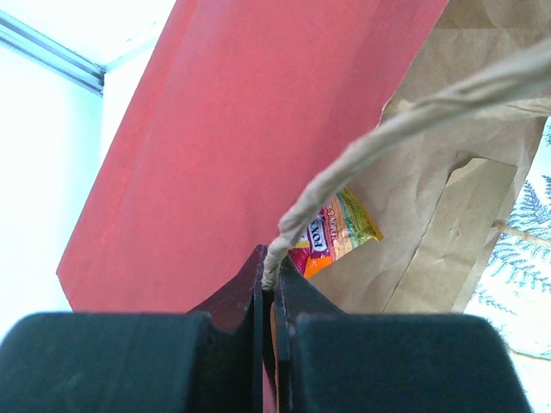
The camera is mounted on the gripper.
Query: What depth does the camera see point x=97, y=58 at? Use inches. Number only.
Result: 20.3
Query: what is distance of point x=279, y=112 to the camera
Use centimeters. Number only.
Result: 17.3
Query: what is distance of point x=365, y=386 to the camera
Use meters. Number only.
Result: 0.030
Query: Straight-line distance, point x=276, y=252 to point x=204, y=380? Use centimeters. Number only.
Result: 8.9
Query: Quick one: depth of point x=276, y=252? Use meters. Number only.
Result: 0.126
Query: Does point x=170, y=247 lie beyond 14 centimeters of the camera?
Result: yes
